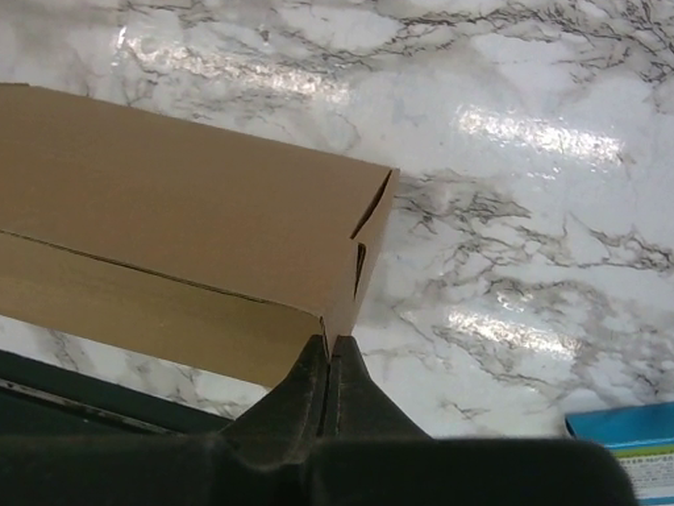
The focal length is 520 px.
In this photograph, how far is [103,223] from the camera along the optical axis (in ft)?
0.63

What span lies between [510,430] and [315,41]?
0.30 meters

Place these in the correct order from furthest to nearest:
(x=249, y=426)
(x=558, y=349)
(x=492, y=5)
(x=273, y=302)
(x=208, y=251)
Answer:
(x=558, y=349) → (x=492, y=5) → (x=208, y=251) → (x=273, y=302) → (x=249, y=426)

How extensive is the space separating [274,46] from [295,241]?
0.19 metres

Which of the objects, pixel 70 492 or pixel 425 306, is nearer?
pixel 70 492

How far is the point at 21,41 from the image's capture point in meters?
0.37

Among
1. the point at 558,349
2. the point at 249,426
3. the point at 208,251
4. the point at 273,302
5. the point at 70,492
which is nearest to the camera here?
the point at 70,492

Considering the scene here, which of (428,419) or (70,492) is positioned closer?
(70,492)

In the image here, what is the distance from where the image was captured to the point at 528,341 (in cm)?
35.1

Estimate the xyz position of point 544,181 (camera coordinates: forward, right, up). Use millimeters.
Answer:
(331, 134, 46)

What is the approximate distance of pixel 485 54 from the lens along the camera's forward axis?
32.3 centimetres

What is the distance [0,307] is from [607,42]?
34.8 centimetres

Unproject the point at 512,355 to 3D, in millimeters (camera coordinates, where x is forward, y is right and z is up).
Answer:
(354, 123, -71)

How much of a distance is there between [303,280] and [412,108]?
0.20m

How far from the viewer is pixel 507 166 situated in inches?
13.11

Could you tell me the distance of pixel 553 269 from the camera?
34.0 centimetres

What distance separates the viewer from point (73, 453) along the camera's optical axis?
0.03 metres

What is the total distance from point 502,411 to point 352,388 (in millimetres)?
301

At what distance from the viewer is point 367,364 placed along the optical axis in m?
0.37

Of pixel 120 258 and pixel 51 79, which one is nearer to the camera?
pixel 120 258

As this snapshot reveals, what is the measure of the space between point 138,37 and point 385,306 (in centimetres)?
24.5

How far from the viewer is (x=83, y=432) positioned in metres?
0.42

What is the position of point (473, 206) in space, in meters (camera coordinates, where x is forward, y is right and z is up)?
(0.341, 0.090, 0.031)
